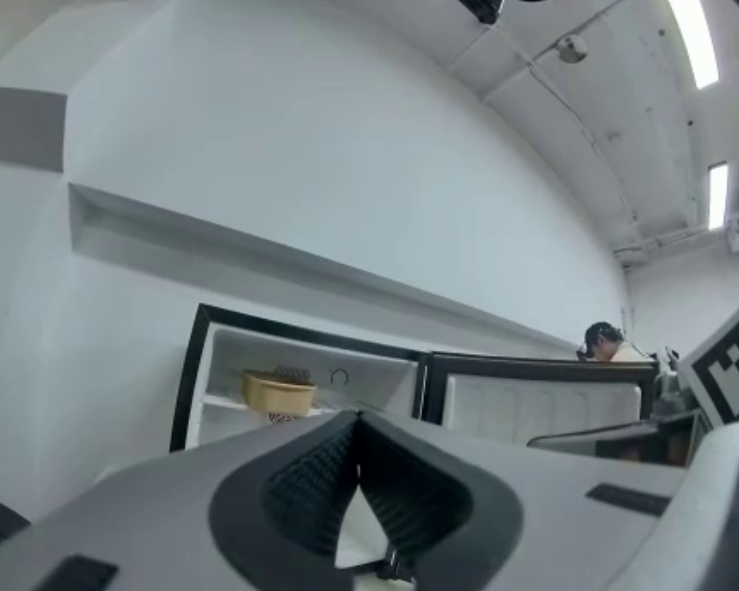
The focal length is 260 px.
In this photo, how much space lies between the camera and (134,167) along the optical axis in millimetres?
483

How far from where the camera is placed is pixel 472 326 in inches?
47.83

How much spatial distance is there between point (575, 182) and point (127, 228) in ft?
9.316

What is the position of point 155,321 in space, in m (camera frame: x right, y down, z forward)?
(-0.599, 0.077, 0.588)

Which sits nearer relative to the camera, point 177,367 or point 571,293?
point 177,367

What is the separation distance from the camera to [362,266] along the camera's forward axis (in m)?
0.793

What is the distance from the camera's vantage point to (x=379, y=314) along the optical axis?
0.963 metres

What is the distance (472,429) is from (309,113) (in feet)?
3.368

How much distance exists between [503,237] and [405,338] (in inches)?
29.54

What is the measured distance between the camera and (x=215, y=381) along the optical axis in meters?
0.484

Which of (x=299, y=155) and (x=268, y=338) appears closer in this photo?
(x=268, y=338)

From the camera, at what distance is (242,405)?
360 millimetres

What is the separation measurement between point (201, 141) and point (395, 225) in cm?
67.4

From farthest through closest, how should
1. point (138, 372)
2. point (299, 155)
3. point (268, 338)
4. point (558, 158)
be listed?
point (558, 158) → point (299, 155) → point (138, 372) → point (268, 338)

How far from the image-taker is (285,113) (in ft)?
2.408

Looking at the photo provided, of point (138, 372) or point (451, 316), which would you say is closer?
point (138, 372)

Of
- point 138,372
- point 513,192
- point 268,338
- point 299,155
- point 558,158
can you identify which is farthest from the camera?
point 558,158

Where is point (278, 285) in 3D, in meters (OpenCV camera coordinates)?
(-0.289, -0.032, 0.790)

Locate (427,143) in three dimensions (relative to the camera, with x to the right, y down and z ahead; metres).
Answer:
(0.277, -0.699, 1.077)

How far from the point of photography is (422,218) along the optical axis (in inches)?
37.94

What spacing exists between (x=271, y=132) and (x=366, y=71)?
674 millimetres

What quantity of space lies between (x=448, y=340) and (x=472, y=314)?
15.9cm

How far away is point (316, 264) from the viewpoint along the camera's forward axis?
783 millimetres
